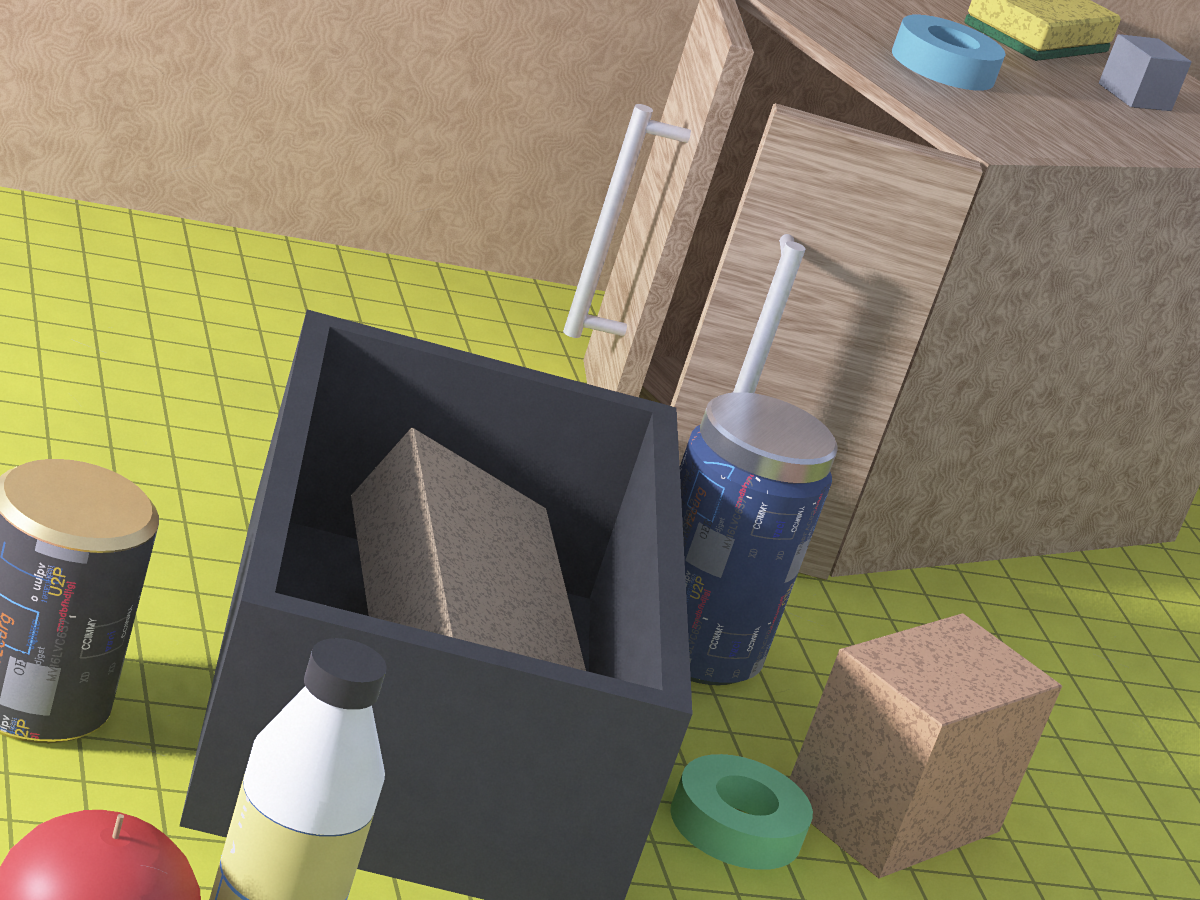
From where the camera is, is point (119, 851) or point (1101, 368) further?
point (1101, 368)

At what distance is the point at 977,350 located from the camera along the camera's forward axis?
1.61 m

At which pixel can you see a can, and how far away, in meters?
(67, 594), 1.238 meters

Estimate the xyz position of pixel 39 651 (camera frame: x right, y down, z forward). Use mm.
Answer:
(-247, 89, 1251)

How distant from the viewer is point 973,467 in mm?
1664

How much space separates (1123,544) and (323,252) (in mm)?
544

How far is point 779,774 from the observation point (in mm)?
1401

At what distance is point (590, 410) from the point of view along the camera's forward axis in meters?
1.48

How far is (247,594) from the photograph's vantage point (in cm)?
120.9

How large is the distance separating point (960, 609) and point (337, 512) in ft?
1.26

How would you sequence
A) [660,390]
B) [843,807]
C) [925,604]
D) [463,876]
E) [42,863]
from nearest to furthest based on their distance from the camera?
1. [42,863]
2. [463,876]
3. [843,807]
4. [925,604]
5. [660,390]

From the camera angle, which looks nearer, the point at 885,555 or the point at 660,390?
the point at 885,555

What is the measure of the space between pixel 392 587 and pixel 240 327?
387mm

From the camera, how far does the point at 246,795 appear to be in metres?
1.12

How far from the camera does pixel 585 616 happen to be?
1.51 meters

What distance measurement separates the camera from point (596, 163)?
186.2 cm

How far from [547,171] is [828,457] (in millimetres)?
473

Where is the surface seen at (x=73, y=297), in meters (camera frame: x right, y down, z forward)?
(-0.310, -0.090, 1.675)
